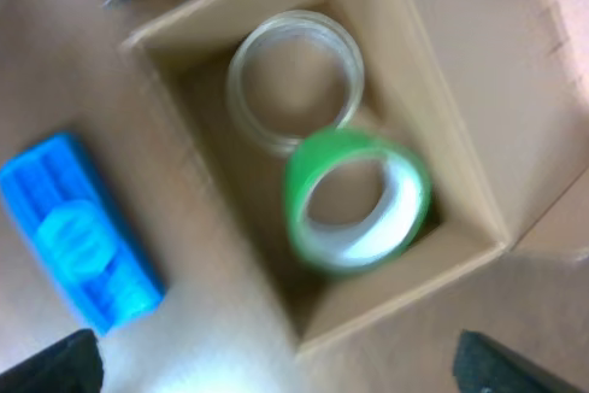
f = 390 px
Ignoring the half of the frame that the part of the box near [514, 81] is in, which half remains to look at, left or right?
left

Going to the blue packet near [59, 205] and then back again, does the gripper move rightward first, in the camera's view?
no

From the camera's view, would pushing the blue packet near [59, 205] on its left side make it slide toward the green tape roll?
yes

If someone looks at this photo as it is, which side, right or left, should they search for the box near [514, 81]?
right

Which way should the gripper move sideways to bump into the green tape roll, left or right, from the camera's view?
right

